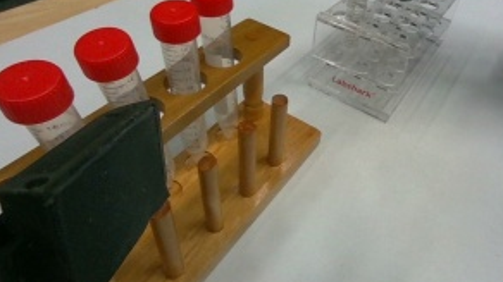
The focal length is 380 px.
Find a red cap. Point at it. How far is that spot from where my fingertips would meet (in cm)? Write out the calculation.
Where the fingertips would meet: pixel (340, 126), depth: about 11.4 cm
Red cap: pixel (33, 95), depth: about 11.6 cm
Ahead = object depth - fingertip depth = 11.6 - 11.4 = 0.2 cm
Right of the fingertips: about -9.6 cm
Down from the fingertips: about -1.0 cm
Total distance = sqrt(ahead^2 + right^2 + down^2) = sqrt(0.2^2 + (-9.6)^2 + (-1.0)^2) = 9.7 cm
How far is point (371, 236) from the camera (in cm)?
23.6
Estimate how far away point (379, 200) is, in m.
0.257
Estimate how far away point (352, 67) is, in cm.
31.0
